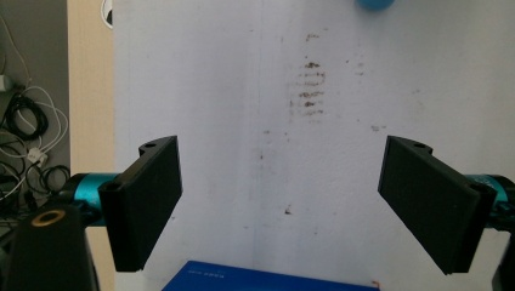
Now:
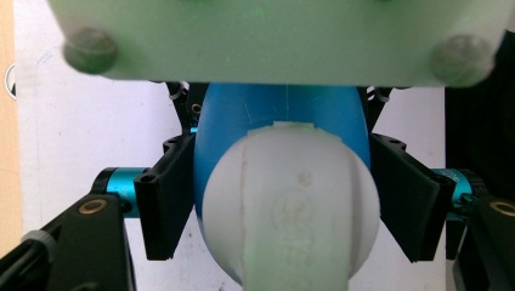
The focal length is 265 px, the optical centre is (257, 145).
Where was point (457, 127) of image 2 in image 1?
out of view
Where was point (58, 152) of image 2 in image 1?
[147, 73]
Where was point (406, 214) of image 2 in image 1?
on the gripper
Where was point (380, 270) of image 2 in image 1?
hidden
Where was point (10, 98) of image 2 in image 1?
[107, 28]
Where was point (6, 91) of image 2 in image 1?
[103, 22]
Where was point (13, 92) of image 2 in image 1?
[110, 20]
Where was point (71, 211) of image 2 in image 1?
on the gripper
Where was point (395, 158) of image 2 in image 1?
on the gripper
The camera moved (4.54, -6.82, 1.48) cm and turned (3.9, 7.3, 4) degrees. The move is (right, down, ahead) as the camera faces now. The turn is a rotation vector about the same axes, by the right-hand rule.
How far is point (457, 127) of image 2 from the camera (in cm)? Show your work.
Same point in image 1: out of view, so can't triangulate
Depth by eye ≈ 40.1 cm
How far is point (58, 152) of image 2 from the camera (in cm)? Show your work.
Same point in image 1: (147, 73)
Lens distortion: small
With the camera's turn undone = (147, 73) rotated by (-3.9, -7.3, -4) degrees = (103, 97)
Parallax in y = 97 - 152 = -55 px
Pixels from centre = 97 - 145 = -48 px
Depth = (focal length * move down - pixels from centre * move ahead) / parallax = (265 * (-6.82) - (-48) * 1.48) / (-55) = (-1807.3 - (-71.04)) / (-55) = -1736.26 / (-55) = 31.6 cm
